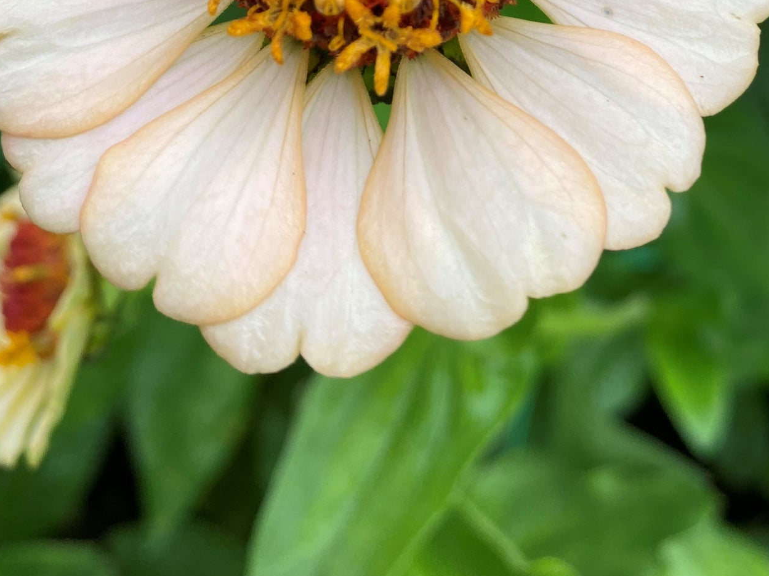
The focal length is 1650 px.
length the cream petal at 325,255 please About 2.4 centimetres.
